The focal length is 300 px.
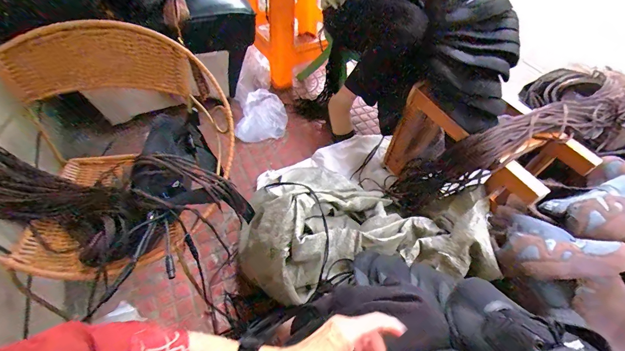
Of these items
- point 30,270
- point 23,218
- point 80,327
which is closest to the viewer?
point 80,327

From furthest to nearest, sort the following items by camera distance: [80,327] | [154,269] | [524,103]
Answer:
[524,103] > [154,269] > [80,327]

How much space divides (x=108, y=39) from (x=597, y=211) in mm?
975

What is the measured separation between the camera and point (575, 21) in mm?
1753

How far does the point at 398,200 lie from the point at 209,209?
19.43 inches

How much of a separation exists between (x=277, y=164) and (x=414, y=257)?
0.597 m

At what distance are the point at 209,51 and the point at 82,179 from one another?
571mm

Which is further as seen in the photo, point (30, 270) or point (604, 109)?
point (604, 109)

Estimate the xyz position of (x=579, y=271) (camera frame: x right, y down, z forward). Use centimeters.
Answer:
(47.5, 17.1, 54.1)

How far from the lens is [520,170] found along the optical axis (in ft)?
2.090

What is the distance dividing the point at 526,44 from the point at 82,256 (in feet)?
5.550

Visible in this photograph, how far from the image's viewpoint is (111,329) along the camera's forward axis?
0.957ft

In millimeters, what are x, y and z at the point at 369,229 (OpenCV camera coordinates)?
(132, 126, 703)

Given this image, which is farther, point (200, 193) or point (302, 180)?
point (302, 180)

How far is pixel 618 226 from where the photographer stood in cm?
57.3

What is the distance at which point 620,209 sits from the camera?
1.903ft

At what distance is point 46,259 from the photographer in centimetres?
50.9

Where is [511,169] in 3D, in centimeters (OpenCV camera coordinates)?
(42.0, -1.2, 64.1)

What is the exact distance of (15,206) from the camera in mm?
552

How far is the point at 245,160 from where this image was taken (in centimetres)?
105.3

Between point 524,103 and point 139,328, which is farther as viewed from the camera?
point 524,103

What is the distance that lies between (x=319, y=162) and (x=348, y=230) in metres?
0.333

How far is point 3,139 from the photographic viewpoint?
741mm
